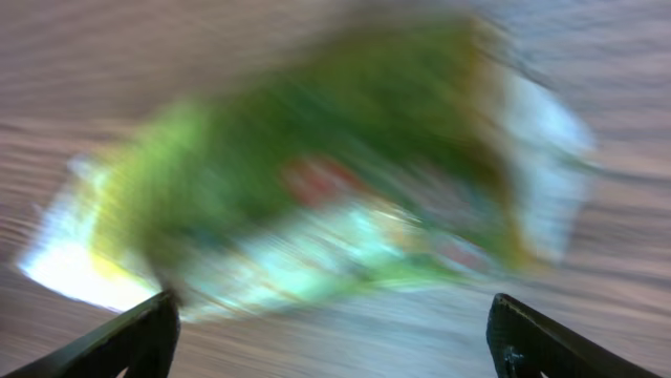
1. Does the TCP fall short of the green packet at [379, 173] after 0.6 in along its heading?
Yes.
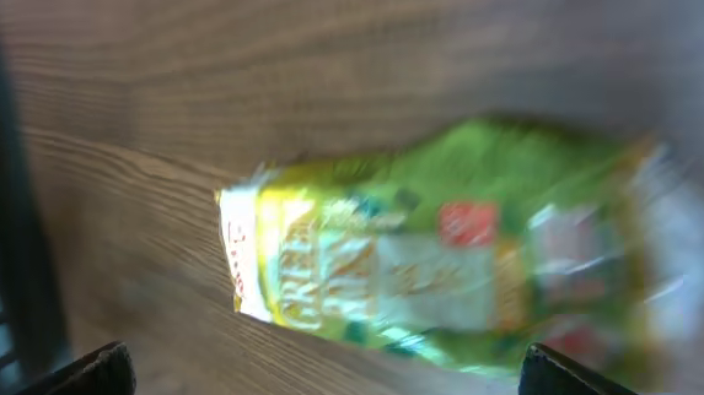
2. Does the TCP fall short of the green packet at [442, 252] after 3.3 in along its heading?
No.
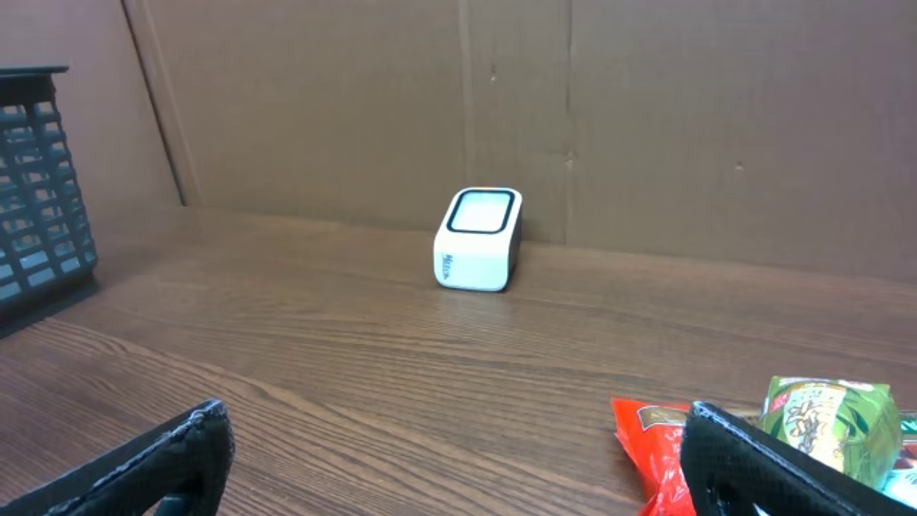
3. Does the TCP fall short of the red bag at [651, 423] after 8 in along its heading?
No.
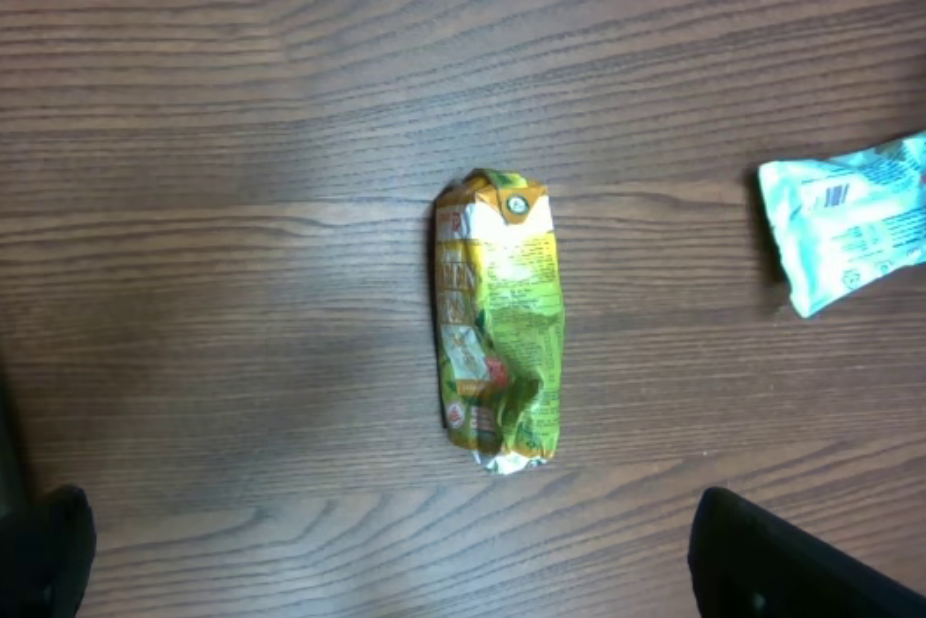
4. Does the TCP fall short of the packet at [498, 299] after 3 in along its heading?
Yes.
